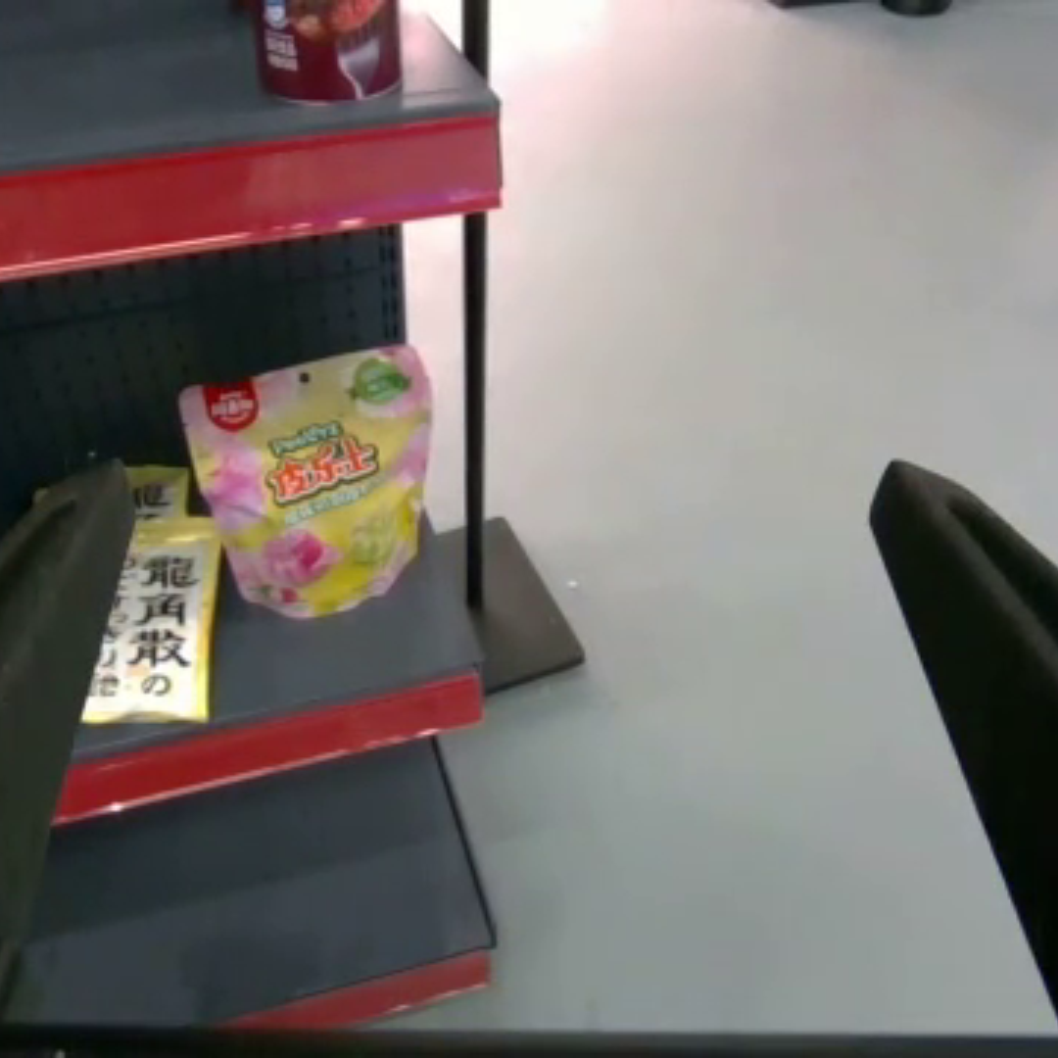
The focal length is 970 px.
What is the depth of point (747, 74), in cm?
270.2
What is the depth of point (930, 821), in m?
1.21
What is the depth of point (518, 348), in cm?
186.6
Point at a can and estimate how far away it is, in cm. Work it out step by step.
Location: (304, 63)
Edges: (260, 51), (398, 51)
Size in pixels = 398 - 260 = 138 px
Physical size ≈ 5.9 cm
Depth = focal length × physical size / size in pixels = 970 × 5.9 / 138 = 41.5 cm
